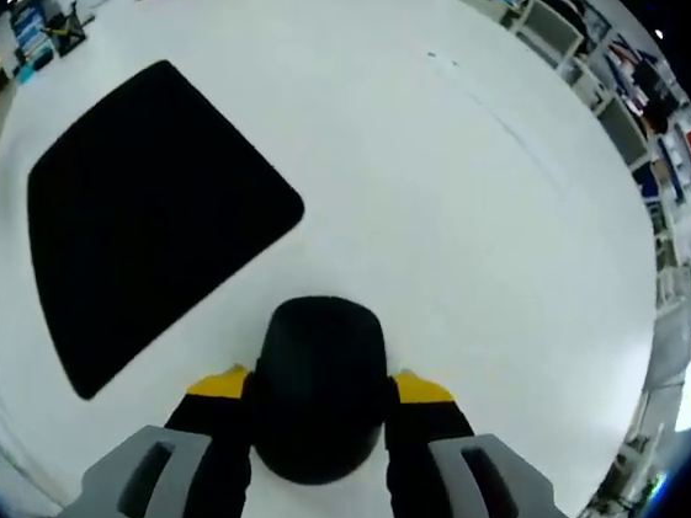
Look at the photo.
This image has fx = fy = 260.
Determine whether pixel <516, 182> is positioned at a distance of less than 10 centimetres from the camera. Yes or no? no
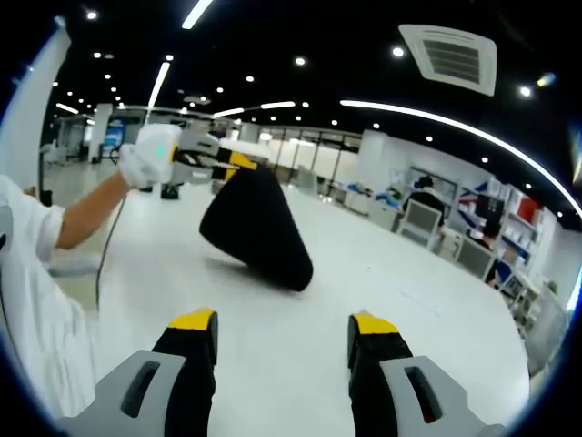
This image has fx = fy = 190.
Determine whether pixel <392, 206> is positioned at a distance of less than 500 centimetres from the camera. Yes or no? yes
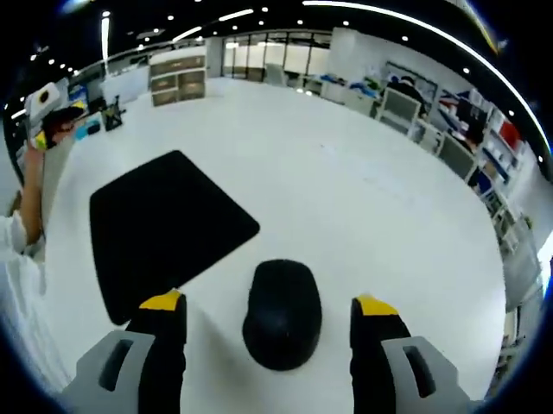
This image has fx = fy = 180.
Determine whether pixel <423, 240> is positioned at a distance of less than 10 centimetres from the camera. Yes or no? no
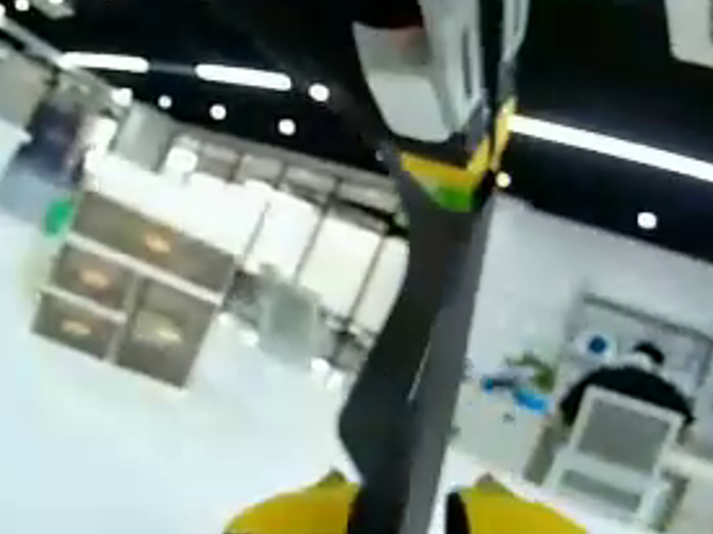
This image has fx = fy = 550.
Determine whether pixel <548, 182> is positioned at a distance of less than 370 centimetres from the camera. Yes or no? no
